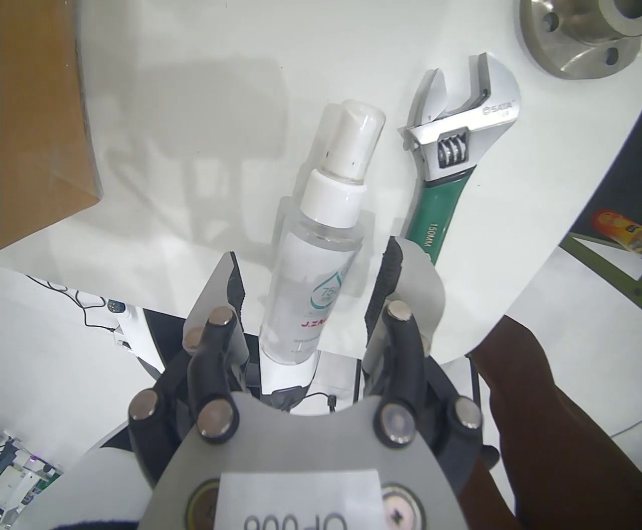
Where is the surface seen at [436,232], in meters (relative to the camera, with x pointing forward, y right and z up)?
(0.120, 0.064, 0.012)

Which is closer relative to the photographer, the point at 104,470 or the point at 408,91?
the point at 408,91

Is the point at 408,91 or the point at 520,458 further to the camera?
the point at 520,458

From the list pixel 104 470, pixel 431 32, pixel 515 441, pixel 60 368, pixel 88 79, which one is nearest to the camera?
pixel 431 32

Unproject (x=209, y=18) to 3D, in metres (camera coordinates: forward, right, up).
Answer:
(0.094, -0.042, 0.100)

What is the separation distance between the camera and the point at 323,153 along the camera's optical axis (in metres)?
0.12

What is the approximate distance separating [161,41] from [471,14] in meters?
0.13

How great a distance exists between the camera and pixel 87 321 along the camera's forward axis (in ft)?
4.01

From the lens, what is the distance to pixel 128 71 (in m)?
0.11

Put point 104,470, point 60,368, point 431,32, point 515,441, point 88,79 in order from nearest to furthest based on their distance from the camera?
1. point 431,32
2. point 88,79
3. point 104,470
4. point 515,441
5. point 60,368

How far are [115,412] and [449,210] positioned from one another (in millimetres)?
2407

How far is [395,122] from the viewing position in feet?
0.34

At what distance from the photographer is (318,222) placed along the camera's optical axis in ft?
0.31

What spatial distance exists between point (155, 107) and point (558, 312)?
1256 millimetres

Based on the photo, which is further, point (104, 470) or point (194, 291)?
point (104, 470)

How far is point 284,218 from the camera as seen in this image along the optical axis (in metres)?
0.14

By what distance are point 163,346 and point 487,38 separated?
83.1 cm

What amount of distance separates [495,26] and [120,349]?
69.20 inches

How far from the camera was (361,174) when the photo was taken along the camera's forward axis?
0.10m

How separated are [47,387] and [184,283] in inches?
104.57

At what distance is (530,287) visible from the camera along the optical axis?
0.79 metres

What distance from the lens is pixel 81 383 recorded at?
1557 millimetres

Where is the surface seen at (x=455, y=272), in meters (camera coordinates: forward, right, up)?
(0.138, 0.085, -0.010)
